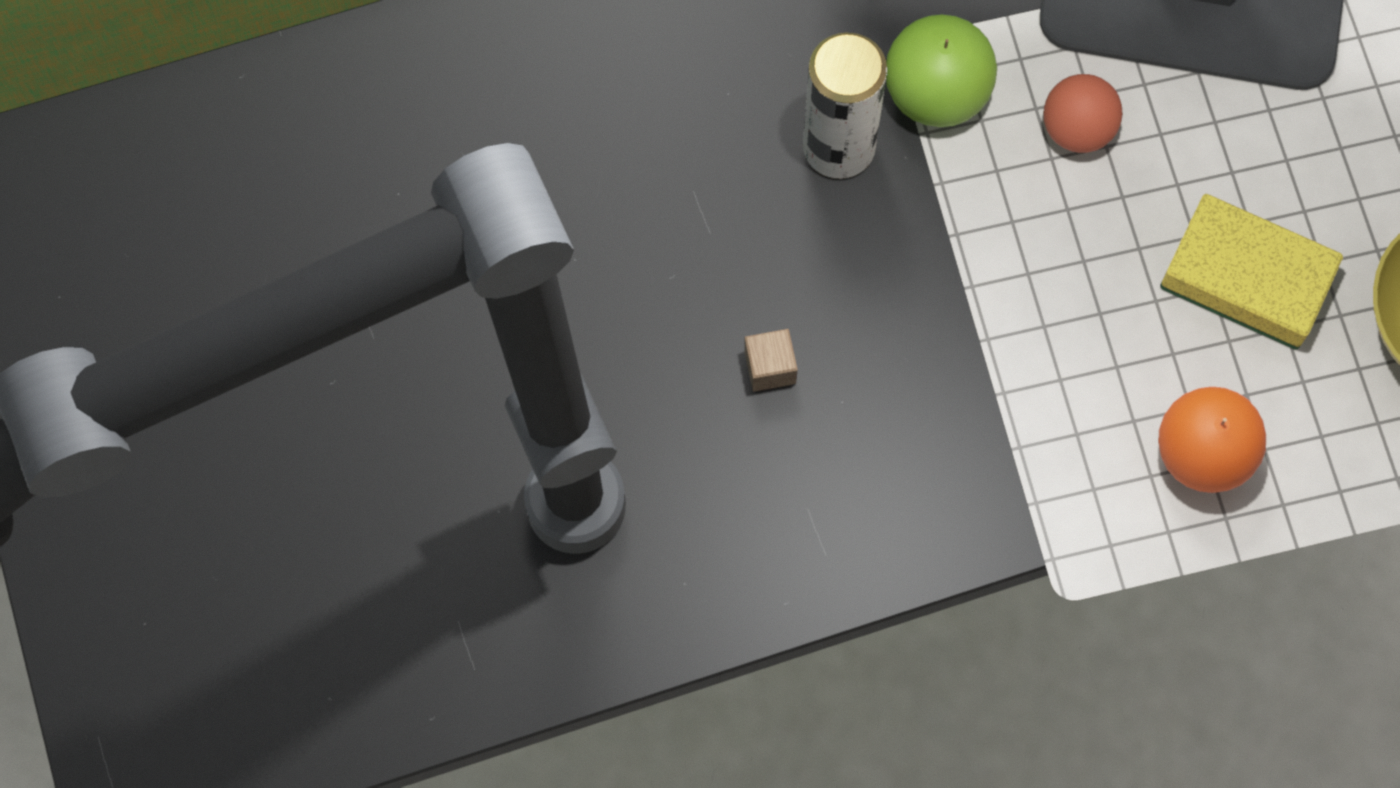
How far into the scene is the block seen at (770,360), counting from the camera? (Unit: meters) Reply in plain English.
Roughly 1.65 meters.
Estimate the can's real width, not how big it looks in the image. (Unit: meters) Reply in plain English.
That'd be about 0.05 meters.
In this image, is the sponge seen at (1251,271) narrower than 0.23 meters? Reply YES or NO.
YES.
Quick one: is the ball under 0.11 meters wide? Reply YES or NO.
YES.
